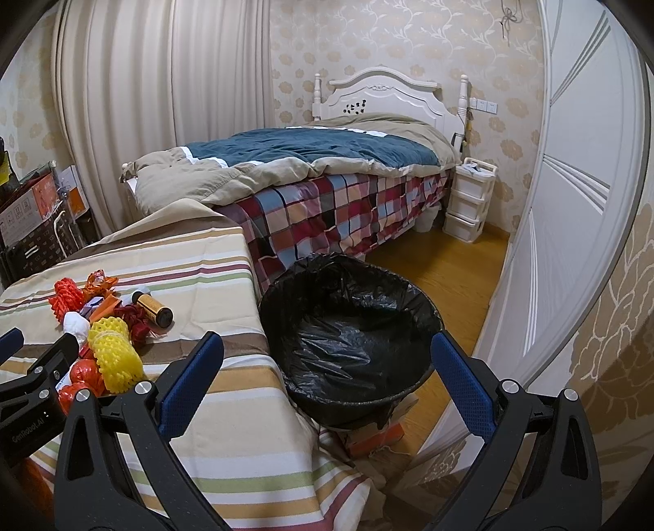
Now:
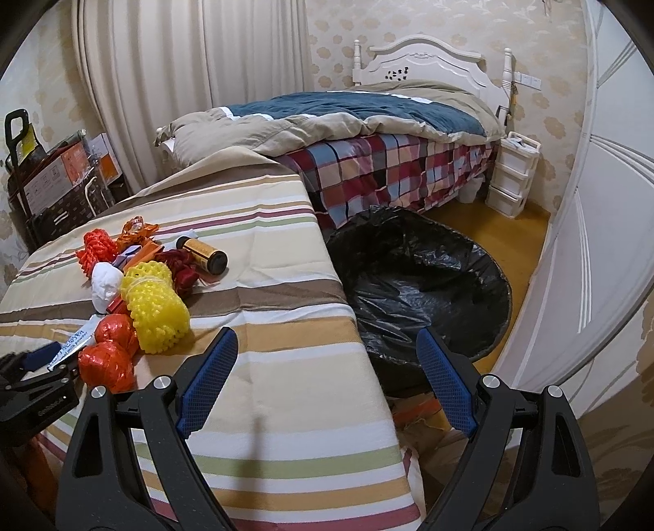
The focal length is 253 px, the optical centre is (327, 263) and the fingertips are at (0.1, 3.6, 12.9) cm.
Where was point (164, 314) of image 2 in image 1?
[122, 363]
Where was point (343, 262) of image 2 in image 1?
[284, 308]
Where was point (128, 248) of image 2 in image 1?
[92, 299]
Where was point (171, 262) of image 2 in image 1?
[127, 316]
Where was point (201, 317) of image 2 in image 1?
[152, 365]
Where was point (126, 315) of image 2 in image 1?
[94, 361]
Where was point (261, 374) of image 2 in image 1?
[199, 412]
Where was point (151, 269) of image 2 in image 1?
[111, 324]
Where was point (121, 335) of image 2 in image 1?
[91, 378]
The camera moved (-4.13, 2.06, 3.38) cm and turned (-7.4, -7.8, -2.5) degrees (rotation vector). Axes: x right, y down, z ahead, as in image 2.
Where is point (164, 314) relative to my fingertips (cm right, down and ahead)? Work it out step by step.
In image 1: (122, 363)
Lens distortion: too large to triangulate
Depth ≈ 14.0 cm
Right of the camera ≈ -10.9 cm
Down from the camera ≈ 3.4 cm
Offset = (right, down, depth) − fingertips = (-10.9, 3.4, 14.0) − (0.1, 3.6, 12.9) = (-11.0, -0.2, 1.1) cm
Between the fingers? no
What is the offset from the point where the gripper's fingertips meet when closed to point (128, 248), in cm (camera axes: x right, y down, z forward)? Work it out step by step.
In image 1: (92, 299)
Lens distortion: too large to triangulate
Depth ≈ 23.0 cm
Right of the camera ≈ -23.7 cm
Down from the camera ≈ -1.8 cm
Offset = (right, down, depth) − fingertips = (-23.7, -1.8, 23.0) − (0.1, 3.6, 12.9) = (-23.8, -5.4, 10.1) cm
Between the fingers? no
